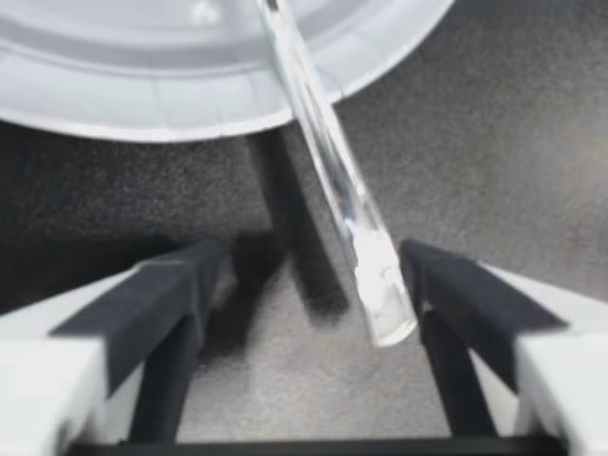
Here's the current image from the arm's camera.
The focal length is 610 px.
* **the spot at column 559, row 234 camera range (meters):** 0.25
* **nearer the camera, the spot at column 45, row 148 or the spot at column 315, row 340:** spot at column 45, row 148
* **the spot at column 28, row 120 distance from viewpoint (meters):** 0.15
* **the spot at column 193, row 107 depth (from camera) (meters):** 0.17
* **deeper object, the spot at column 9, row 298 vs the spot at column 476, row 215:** spot at column 476, row 215
